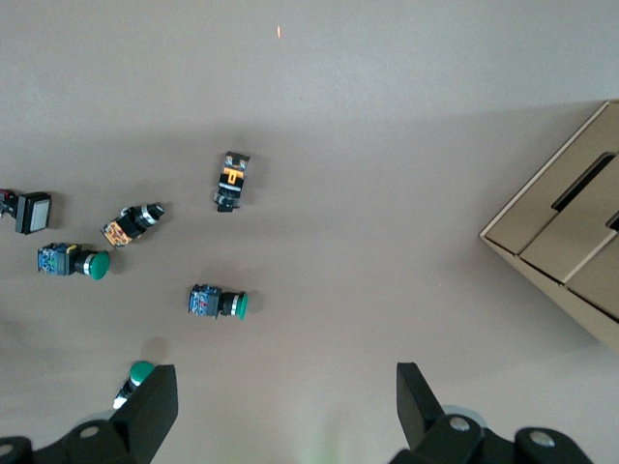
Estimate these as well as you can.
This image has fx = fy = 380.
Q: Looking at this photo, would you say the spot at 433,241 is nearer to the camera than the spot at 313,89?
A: no
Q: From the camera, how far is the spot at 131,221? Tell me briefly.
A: Its depth is about 47.8 cm.
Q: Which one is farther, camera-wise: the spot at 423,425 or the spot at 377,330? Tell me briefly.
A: Probably the spot at 377,330.
